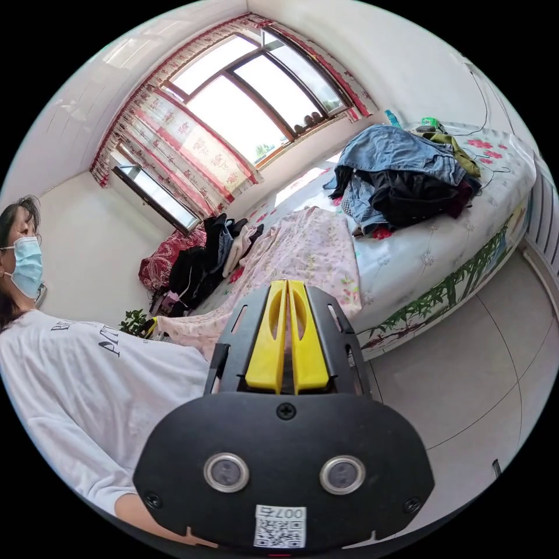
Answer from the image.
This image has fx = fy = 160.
distance from camera to pixel (x=198, y=188) ... 2.24m
3D distance between pixel (x=400, y=189) and pixel (x=404, y=168) ... 0.11m
farther from viewpoint pixel (x=154, y=236) vs pixel (x=400, y=189) ... pixel (x=154, y=236)
